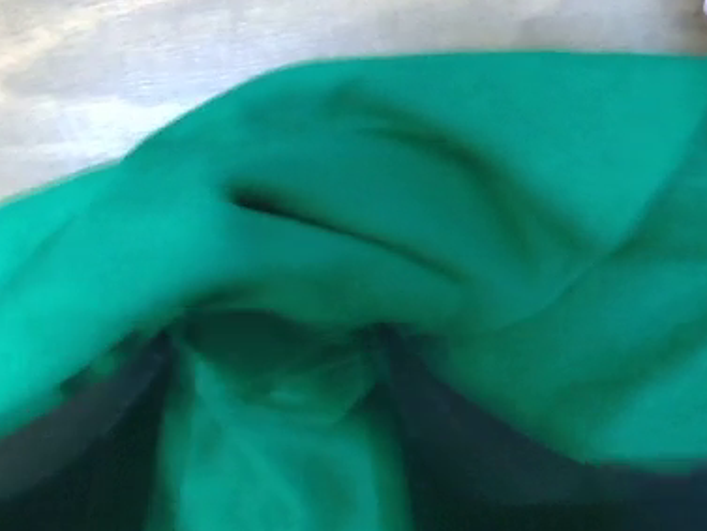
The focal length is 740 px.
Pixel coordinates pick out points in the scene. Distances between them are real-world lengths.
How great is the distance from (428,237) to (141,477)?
8.3 cm

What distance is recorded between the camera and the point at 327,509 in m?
0.17

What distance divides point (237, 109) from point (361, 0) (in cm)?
3.8

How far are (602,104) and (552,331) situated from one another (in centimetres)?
4.8

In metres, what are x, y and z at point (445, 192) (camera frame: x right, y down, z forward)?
(0.020, -0.016, 0.161)

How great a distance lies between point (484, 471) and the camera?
0.07 m

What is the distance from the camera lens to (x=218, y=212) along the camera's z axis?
16.1cm

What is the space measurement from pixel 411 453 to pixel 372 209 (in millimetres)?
86

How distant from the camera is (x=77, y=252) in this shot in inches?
6.84

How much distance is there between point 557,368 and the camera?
161 millimetres

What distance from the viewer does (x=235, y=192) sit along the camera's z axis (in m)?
0.16

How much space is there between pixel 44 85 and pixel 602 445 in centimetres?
16.6

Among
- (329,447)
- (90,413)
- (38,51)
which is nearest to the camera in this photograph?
(90,413)

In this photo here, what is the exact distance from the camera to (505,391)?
16.3 centimetres

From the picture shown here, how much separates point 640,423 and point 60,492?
0.413ft

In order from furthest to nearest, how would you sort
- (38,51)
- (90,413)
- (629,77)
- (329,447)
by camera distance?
(38,51), (329,447), (629,77), (90,413)

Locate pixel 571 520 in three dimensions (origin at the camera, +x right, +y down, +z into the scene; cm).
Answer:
(1.2, 1.4, 4.1)

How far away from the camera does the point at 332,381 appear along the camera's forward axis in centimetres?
16.4

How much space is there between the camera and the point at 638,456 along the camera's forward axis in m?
0.16

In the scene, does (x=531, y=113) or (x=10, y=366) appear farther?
(x=10, y=366)

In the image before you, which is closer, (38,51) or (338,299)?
(338,299)

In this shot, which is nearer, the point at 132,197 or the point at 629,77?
the point at 629,77

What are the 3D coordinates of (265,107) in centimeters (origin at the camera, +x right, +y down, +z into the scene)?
(-2.1, -3.7, 17.1)
